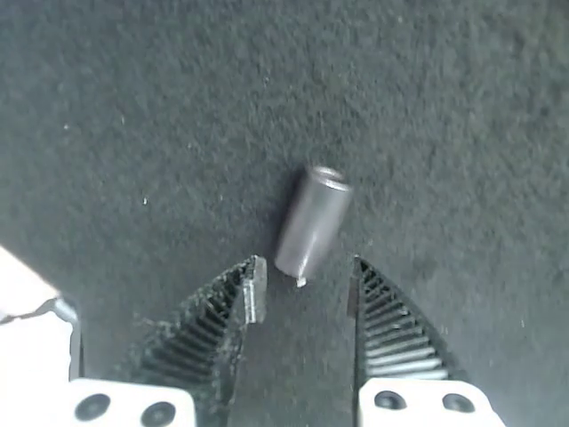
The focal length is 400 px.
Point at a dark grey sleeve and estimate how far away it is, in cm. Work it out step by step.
Pixel: (311, 222)
Endpoints: (289, 276), (334, 170)
Size in pixels = √((334 - 289)² + (276 - 170)²) = 115 px
Real size ≈ 4.1 cm
Depth = focal length × real size / size in pixels = 400 × 4.1 / 115 = 14.3 cm
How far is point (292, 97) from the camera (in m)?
0.130
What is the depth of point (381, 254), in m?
0.148
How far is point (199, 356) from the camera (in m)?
0.092
